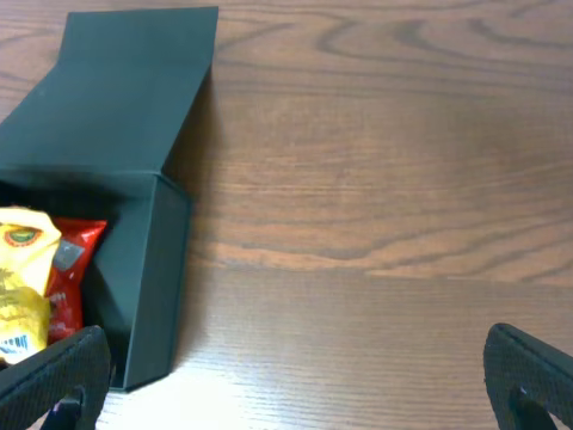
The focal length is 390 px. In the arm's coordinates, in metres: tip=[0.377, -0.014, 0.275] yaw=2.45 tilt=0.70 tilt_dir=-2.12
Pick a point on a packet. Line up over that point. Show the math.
Packet: pixel (10, 234)
Spot straight below the gripper: (328, 328)
Gap right in the picture: about -0.268 m
Gap up in the picture: about 0.076 m
Picture right, in the arm's axes = (cos(yaw), sin(yaw)) = (cos(2.45), sin(2.45)) = (-0.770, 0.638)
Picture up, in the arm's axes = (-sin(yaw), cos(yaw)) = (-0.638, -0.770)
Move = gap right * picture right + gap up * picture up = -0.268 * (-0.770, 0.638) + 0.076 * (-0.638, -0.770) = (0.158, -0.230) m
Goal = tip + move = (0.377, -0.014) + (0.158, -0.230) = (0.535, -0.244) m
Distance to move = sqrt(0.158^2 + (-0.230)^2) = 0.279 m
Lined up to begin with (within 0.02 m)? 0.279 >= 0.02, so no
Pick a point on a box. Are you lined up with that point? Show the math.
Box: pixel (71, 159)
Spot straight below the gripper: (328, 328)
Gap right in the picture: about -0.230 m
Gap up in the picture: about 0.149 m
Picture right, in the arm's axes = (cos(yaw), sin(yaw)) = (cos(2.45), sin(2.45)) = (-0.770, 0.638)
Picture up, in the arm's axes = (-sin(yaw), cos(yaw)) = (-0.638, -0.770)
Move = gap right * picture right + gap up * picture up = -0.230 * (-0.770, 0.638) + 0.149 * (-0.638, -0.770) = (0.082, -0.261) m
Goal = tip + move = (0.377, -0.014) + (0.082, -0.261) = (0.459, -0.275) m
Distance to move = sqrt(0.082^2 + (-0.261)^2) = 0.274 m
Lined up (within 0.02 m)? 0.274 >= 0.02, so no
